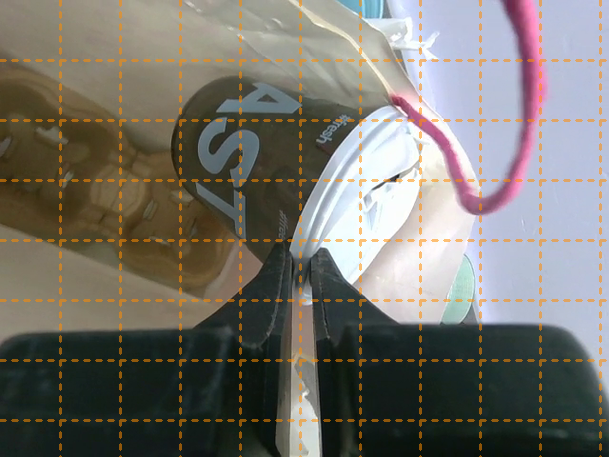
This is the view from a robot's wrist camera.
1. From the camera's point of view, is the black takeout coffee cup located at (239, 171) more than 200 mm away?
no
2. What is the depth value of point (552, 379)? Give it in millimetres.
Close to 32 mm.
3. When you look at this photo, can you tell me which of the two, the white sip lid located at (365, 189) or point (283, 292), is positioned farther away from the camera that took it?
The white sip lid located at (365, 189) is more distant.
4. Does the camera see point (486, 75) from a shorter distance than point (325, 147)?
no
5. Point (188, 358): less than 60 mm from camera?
yes
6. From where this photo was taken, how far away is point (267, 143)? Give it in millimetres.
Around 159 mm.
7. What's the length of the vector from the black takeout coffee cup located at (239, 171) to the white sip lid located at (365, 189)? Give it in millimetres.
Around 59 mm.
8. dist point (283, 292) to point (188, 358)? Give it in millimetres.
Approximately 74 mm.
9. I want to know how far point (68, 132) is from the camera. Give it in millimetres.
Its depth is about 311 mm.
